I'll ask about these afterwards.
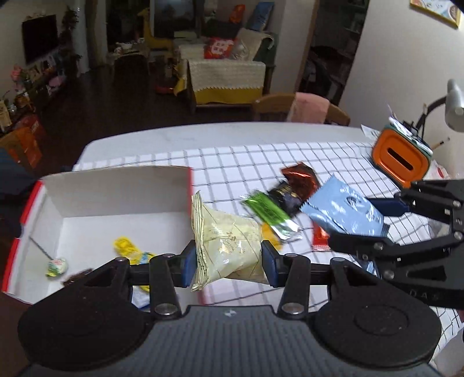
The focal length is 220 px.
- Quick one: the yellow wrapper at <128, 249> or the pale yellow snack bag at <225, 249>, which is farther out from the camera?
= yellow wrapper
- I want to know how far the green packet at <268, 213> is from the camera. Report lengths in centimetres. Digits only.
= 38.4
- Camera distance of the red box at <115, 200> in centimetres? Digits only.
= 33.8
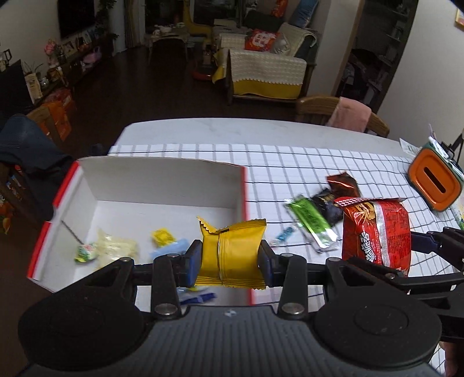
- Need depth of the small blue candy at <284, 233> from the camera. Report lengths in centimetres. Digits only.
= 36.3
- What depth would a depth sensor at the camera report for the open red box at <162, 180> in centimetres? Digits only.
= 33.4
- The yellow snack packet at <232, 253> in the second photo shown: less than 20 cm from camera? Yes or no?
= Yes.
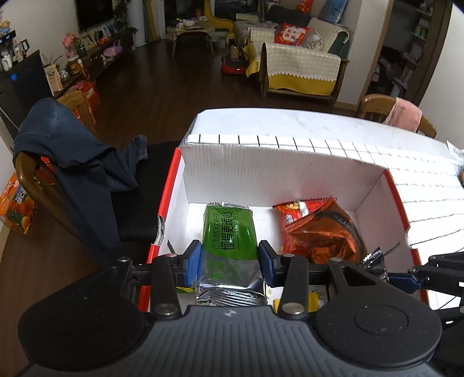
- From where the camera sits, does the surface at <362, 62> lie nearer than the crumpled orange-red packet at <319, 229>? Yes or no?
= No.
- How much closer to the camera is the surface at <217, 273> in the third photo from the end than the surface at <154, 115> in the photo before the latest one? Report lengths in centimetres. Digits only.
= 167.3
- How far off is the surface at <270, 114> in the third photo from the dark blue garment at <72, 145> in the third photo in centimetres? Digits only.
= 54.6
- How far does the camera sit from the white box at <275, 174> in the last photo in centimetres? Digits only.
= 26.9
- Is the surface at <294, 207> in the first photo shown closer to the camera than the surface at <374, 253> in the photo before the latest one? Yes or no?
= No.
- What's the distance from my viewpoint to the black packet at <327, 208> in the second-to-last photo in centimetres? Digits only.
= 38.0
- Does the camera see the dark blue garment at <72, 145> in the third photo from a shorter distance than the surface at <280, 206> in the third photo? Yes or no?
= No.
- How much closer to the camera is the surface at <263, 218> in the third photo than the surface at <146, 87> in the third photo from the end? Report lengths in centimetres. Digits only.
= 216.4
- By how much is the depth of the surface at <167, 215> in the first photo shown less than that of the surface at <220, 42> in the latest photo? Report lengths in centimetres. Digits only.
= 279.3
